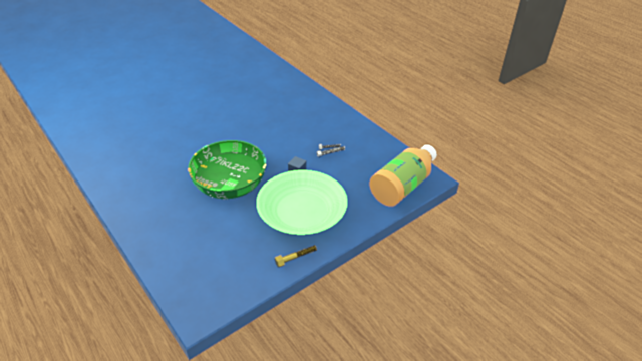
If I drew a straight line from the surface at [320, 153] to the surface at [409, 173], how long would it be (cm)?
18.5
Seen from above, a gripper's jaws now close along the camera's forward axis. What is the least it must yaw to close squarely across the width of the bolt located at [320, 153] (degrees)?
21
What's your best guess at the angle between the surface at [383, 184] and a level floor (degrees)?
90
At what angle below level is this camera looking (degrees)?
42
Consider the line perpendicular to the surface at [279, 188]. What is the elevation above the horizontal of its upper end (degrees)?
53
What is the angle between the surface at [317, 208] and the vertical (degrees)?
90
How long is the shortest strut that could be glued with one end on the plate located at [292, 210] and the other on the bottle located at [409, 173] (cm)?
4.6
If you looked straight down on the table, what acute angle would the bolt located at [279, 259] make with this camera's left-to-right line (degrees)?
26
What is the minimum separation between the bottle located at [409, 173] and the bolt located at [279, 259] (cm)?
15.2
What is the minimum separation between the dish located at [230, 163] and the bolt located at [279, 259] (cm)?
14.9
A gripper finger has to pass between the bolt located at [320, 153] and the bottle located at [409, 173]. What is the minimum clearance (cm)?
10.8
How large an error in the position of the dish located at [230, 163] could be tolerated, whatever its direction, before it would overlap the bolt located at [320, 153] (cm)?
10.1
